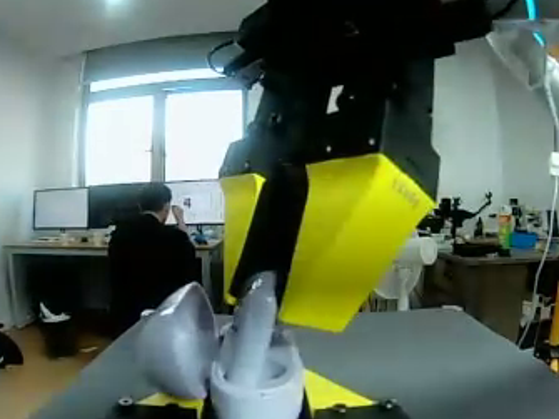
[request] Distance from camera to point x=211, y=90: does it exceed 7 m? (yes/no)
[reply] No.
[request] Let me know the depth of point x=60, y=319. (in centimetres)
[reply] About 181.2 cm.
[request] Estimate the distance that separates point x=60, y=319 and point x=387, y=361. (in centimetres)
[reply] About 208.6 cm.
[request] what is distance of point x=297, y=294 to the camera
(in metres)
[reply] About 0.073 m.
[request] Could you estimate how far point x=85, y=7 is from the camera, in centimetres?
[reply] About 209.7 cm.
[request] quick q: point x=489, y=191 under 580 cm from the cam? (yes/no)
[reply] Yes.
